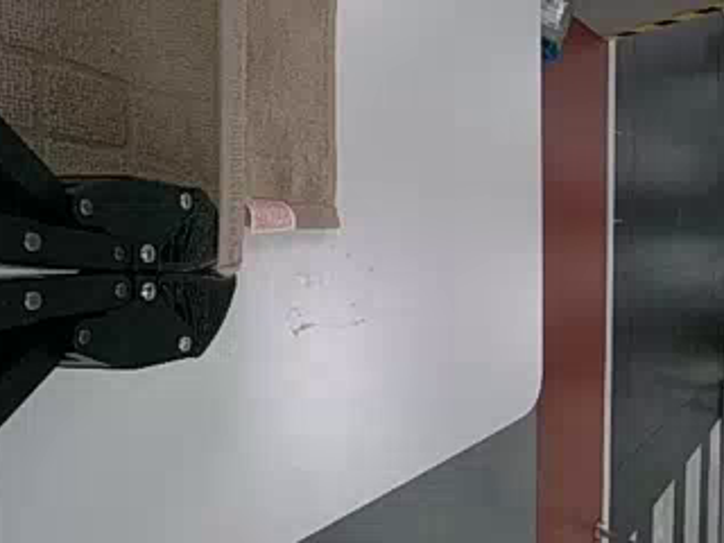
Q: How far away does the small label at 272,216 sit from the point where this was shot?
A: approximately 0.3 m
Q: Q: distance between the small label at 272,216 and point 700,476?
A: approximately 5.9 m
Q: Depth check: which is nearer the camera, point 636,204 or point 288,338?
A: point 288,338
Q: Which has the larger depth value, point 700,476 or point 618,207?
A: point 700,476
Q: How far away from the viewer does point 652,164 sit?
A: approximately 3.3 m
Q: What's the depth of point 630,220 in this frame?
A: approximately 3.0 m
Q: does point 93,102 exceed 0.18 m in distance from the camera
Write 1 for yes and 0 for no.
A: 1
